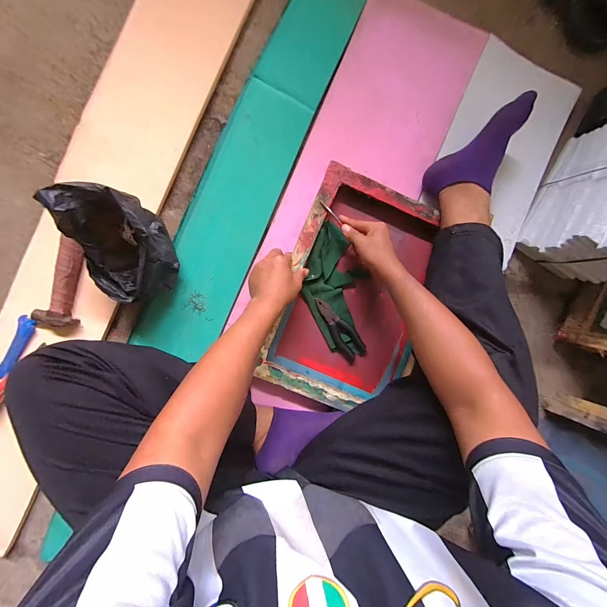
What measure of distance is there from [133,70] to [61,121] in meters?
0.178

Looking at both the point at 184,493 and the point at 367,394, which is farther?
the point at 367,394

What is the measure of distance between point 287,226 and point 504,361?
46.5 cm

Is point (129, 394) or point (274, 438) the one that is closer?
point (129, 394)

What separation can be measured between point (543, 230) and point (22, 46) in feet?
3.638

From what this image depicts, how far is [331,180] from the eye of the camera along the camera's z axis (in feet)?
1.883

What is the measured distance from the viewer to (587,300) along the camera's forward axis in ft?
1.987

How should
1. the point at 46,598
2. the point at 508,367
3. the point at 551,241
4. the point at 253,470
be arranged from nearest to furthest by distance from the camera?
the point at 46,598 < the point at 508,367 < the point at 253,470 < the point at 551,241

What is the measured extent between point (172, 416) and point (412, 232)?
55.1 cm

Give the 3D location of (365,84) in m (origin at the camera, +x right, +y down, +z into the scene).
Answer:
(0.132, -0.468, 0.603)

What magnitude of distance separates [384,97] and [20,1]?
73.2cm

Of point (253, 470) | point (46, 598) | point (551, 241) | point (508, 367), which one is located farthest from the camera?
point (551, 241)

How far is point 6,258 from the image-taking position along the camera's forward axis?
56.9 centimetres

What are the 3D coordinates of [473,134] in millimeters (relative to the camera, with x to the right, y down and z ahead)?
(353, -351, 585)

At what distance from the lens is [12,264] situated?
576mm

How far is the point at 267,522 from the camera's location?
12.28 inches

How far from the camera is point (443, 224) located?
56.4cm

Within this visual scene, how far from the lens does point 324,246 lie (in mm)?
590

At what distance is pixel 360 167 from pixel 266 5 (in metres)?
0.374

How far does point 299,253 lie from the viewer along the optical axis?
1.896 ft

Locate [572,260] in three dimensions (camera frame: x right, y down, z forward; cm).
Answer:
(52.7, -8.5, 55.4)

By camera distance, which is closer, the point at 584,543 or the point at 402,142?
the point at 584,543

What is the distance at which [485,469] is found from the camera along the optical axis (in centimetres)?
29.9
